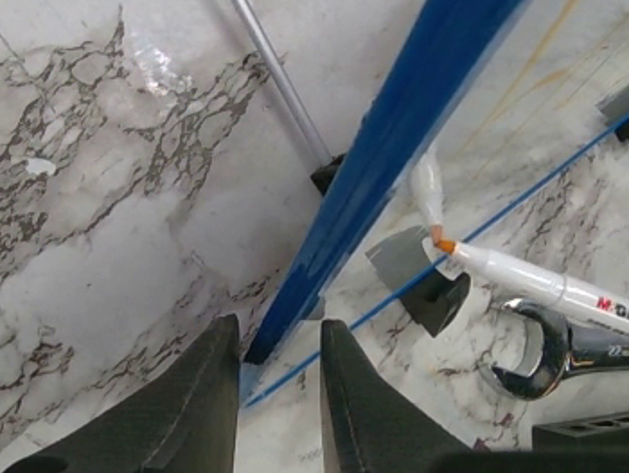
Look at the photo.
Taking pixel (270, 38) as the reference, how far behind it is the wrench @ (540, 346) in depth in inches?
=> 1.6in
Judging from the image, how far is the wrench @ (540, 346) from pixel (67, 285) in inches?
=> 7.4in
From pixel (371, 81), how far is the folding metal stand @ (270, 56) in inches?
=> 1.7in
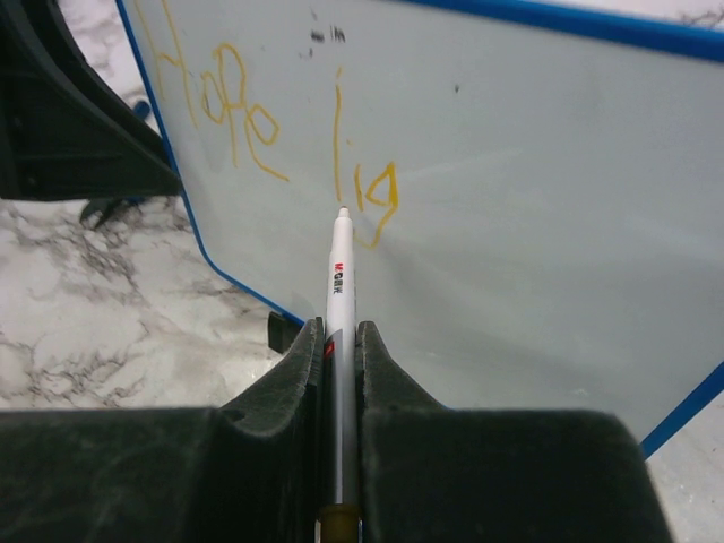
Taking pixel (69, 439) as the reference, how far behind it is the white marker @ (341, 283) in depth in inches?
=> 4.7in
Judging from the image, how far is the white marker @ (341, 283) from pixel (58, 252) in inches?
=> 15.1in
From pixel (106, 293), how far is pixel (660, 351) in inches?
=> 15.6in
